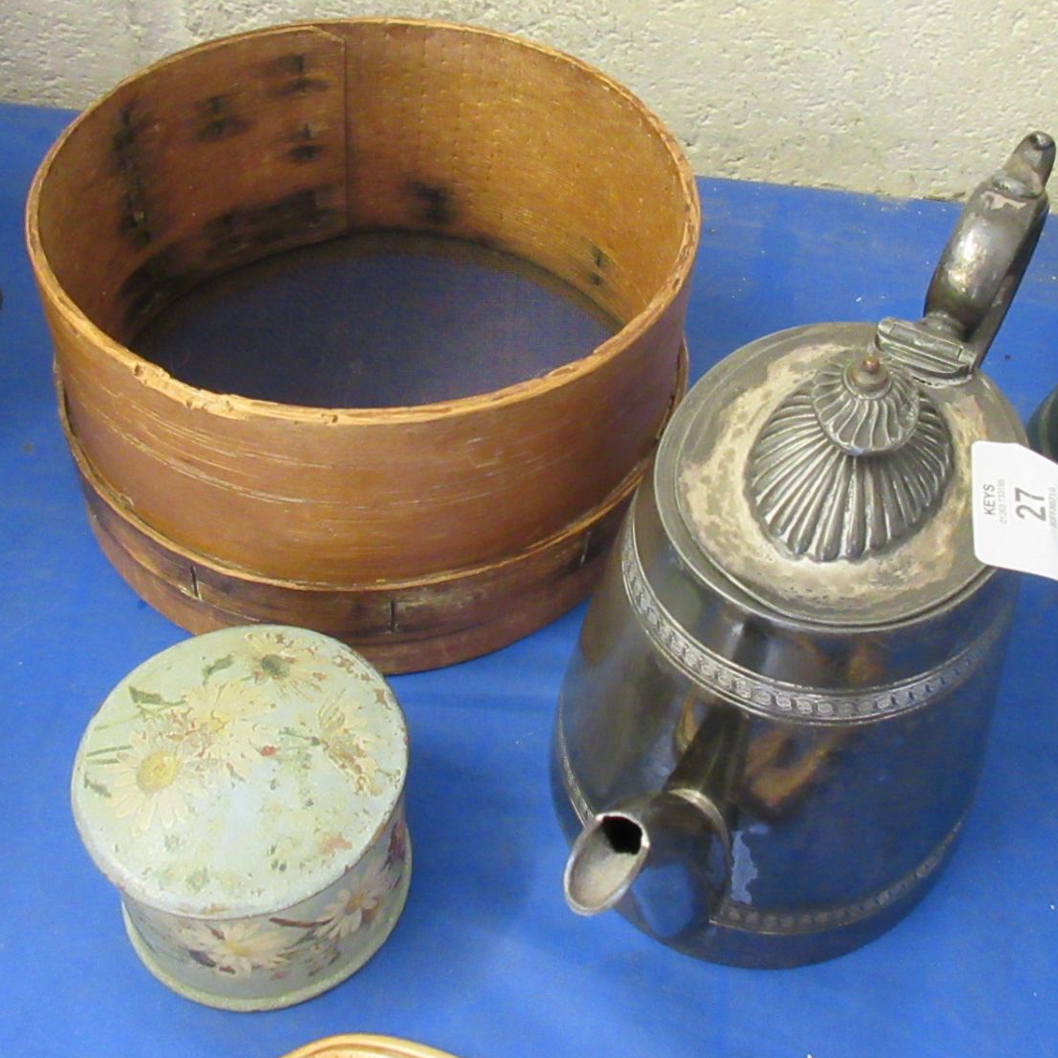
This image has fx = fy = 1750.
What depth would a depth sensor at the camera report for the silver plated teapot @ column 804, row 628? Report lengths in cm. Number only.
46.0
What's the span of the silver plated teapot @ column 804, row 628 along its longest direction? Report lengths in cm. Number only.
24.6
Exceeds 20 cm in width: the floral tin @ column 251, row 813?
No.
Guess how far the auction tag @ column 1019, row 510 is from the lens. Report lengths in cm. Number only.
45.5
